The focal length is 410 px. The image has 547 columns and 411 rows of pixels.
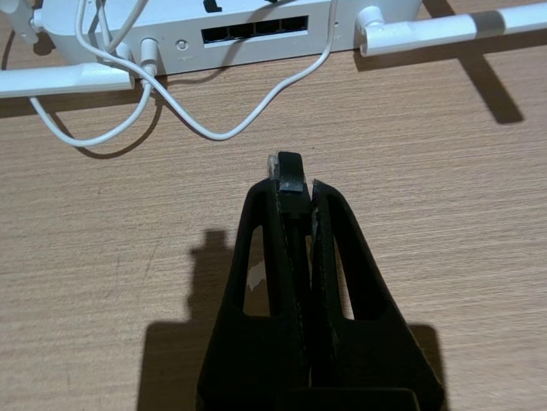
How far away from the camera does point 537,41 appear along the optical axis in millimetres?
232

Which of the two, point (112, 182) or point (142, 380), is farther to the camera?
point (112, 182)

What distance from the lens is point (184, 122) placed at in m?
0.209

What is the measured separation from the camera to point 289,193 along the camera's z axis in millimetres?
123

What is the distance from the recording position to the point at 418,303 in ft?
0.525

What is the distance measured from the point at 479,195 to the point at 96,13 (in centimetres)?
20.1

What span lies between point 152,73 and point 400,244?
13.7 cm

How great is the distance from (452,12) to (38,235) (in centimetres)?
25.6

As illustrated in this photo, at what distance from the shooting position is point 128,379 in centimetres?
14.9

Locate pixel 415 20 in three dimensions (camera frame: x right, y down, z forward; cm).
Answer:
(7.7, -10.1, 22.9)

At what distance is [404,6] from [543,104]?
3.33 inches

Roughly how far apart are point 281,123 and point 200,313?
0.335 feet

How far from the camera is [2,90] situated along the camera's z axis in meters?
0.185

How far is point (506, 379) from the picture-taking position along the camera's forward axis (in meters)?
0.145

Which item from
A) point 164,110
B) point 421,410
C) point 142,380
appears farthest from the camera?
point 164,110

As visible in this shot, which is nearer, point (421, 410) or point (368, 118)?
point (421, 410)

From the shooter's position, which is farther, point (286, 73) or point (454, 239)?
point (286, 73)

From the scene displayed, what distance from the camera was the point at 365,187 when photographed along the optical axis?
0.616ft

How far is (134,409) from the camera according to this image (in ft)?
0.471

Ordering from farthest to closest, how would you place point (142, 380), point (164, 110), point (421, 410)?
point (164, 110), point (142, 380), point (421, 410)

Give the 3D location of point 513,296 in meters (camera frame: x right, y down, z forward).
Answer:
(0.092, 0.035, 0.160)

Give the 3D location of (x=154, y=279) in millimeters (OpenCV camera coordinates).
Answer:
(-49, 31, 168)

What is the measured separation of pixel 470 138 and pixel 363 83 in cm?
6.0
